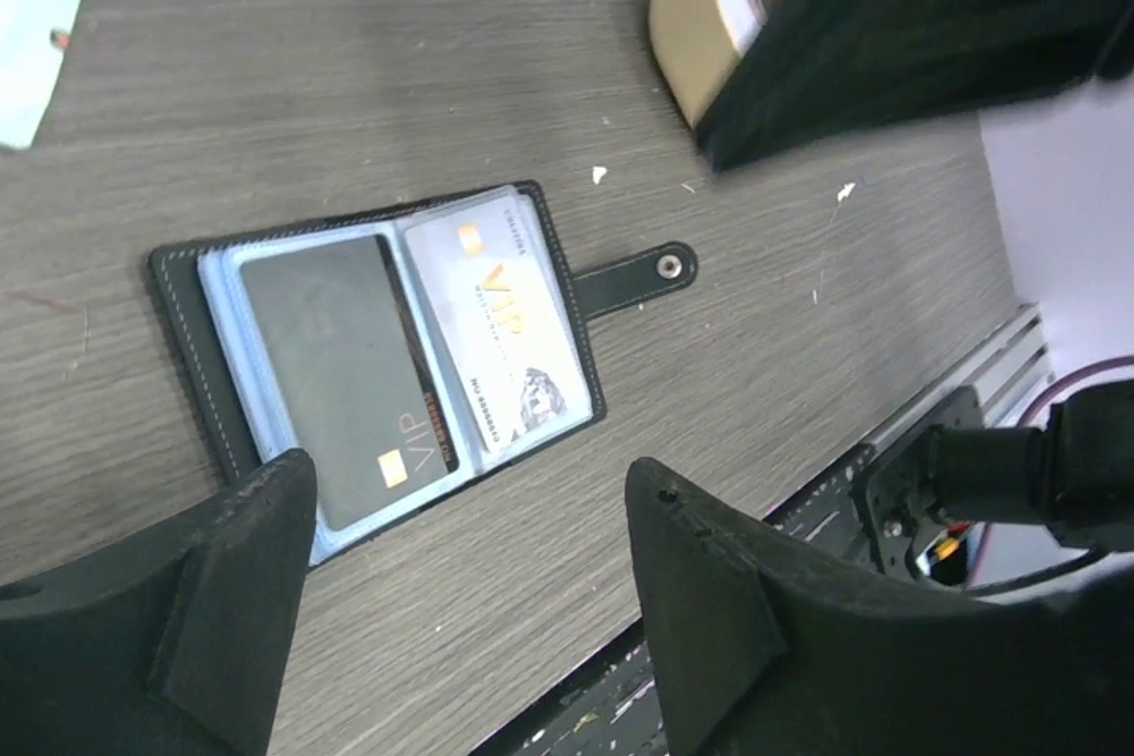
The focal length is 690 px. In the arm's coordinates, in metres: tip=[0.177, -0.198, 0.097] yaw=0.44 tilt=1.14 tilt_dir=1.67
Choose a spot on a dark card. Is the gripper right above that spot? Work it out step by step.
Dark card: pixel (331, 364)
Going straight down, the gripper lands at: (313, 474)
Gap right in the picture ≈ 0.000 m
Gap up in the picture ≈ 0.034 m
Picture right, in the arm's axes = (cos(yaw), sin(yaw)) = (cos(0.44), sin(0.44)) = (0.905, 0.426)
Picture up, in the arm's axes = (-sin(yaw), cos(yaw)) = (-0.426, 0.905)
Move = gap right × picture right + gap up × picture up = 0.000 × (0.905, 0.426) + 0.034 × (-0.426, 0.905) = (-0.014, 0.031) m
Goal = tip + move = (0.177, -0.198) + (-0.014, 0.031) = (0.163, -0.167) m
Length of the move = √((-0.014)² + 0.031²) = 0.034 m
Lined up (within 0.02 m)? 0.034 ≥ 0.02, so no
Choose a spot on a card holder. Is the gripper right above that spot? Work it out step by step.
Card holder: pixel (185, 317)
Going straight down, the gripper lands at: (313, 474)
Gap right in the picture ≈ -0.044 m
Gap up in the picture ≈ 0.043 m
Picture right, in the arm's axes = (cos(yaw), sin(yaw)) = (cos(0.44), sin(0.44)) = (0.905, 0.426)
Picture up, in the arm's axes = (-sin(yaw), cos(yaw)) = (-0.426, 0.905)
Move = gap right × picture right + gap up × picture up = -0.044 × (0.905, 0.426) + 0.043 × (-0.426, 0.905) = (-0.058, 0.020) m
Goal = tip + move = (0.177, -0.198) + (-0.058, 0.020) = (0.119, -0.178) m
Length of the move = √((-0.058)² + 0.020²) = 0.061 m
Lined up (within 0.02 m)? 0.061 ≥ 0.02, so no
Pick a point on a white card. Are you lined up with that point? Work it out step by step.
White card: pixel (505, 317)
Going straight down, the gripper lands at: (313, 474)
Gap right in the picture ≈ 0.067 m
Gap up in the picture ≈ 0.059 m
Picture right, in the arm's axes = (cos(yaw), sin(yaw)) = (cos(0.44), sin(0.44)) = (0.905, 0.426)
Picture up, in the arm's axes = (-sin(yaw), cos(yaw)) = (-0.426, 0.905)
Move = gap right × picture right + gap up × picture up = 0.067 × (0.905, 0.426) + 0.059 × (-0.426, 0.905) = (0.036, 0.082) m
Goal = tip + move = (0.177, -0.198) + (0.036, 0.082) = (0.213, -0.116) m
Length of the move = √(0.036² + 0.082²) = 0.090 m
Lined up (within 0.02 m)? 0.090 ≥ 0.02, so no
